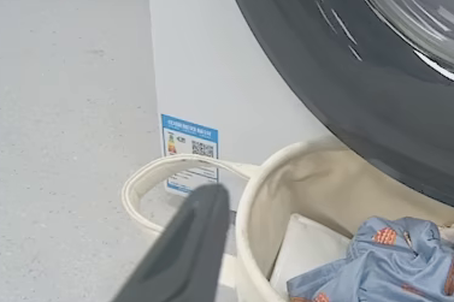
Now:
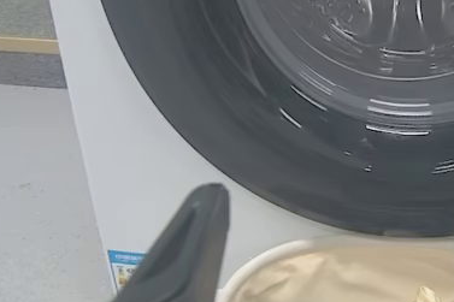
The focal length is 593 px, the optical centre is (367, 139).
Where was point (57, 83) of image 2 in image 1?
out of view
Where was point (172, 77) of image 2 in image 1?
out of view
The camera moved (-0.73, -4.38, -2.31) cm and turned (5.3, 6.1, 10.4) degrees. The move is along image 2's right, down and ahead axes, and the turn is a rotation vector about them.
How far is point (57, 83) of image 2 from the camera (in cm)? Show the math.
Match in image 1: out of view, so can't triangulate
Depth ≈ 129.9 cm
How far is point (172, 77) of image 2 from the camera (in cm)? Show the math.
Match in image 1: out of view, so can't triangulate
Depth ≈ 48.3 cm
